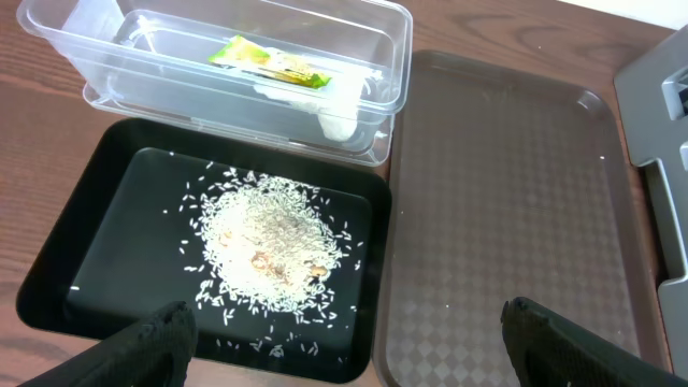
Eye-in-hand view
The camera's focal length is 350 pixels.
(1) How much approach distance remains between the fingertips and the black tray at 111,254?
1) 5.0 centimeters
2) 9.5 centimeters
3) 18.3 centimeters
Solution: 3)
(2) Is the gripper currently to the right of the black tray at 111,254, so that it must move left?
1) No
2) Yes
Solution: 2)
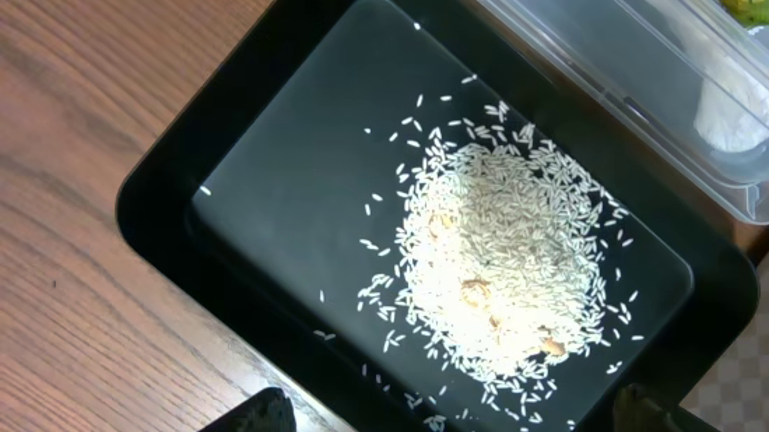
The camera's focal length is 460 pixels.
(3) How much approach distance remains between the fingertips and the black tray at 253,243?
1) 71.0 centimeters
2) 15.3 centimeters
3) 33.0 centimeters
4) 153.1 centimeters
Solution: 2)
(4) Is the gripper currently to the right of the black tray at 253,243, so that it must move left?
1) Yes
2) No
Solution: 1)
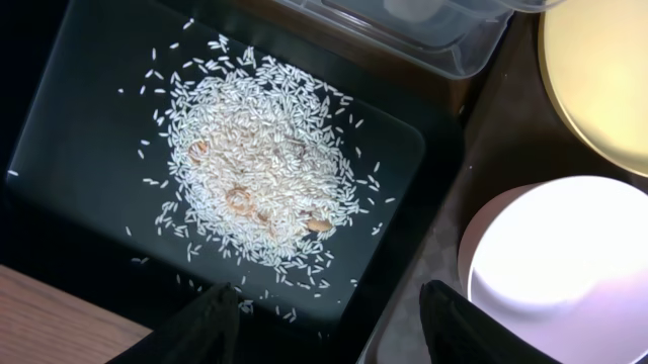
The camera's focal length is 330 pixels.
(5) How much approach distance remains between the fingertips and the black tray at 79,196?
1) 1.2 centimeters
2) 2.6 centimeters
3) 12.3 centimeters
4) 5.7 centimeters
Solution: 3)
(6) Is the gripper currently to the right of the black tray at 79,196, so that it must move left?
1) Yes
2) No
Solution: 1)
